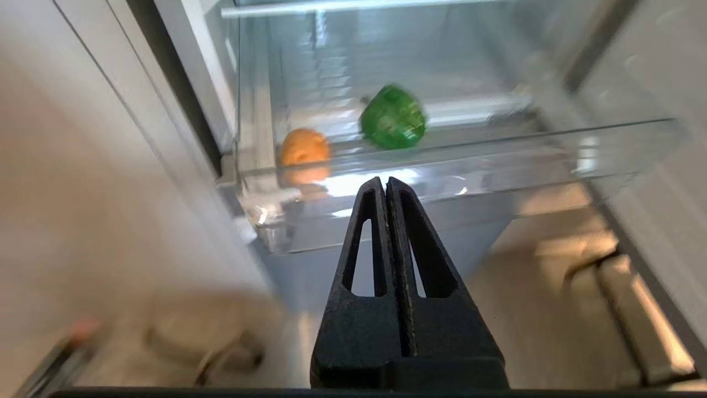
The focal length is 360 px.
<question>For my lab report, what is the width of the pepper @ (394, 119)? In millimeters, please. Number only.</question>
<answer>92</answer>
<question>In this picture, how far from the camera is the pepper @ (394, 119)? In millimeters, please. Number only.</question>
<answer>512</answer>
